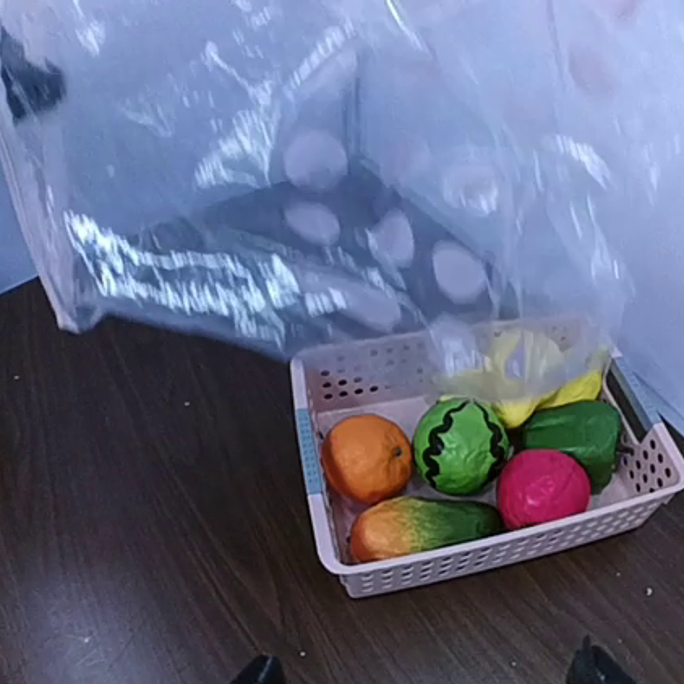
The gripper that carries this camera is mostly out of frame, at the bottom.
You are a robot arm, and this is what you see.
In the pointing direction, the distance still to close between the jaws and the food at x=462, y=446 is 30.8 centimeters.
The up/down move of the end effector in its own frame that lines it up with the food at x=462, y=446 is 12.6 centimeters down.
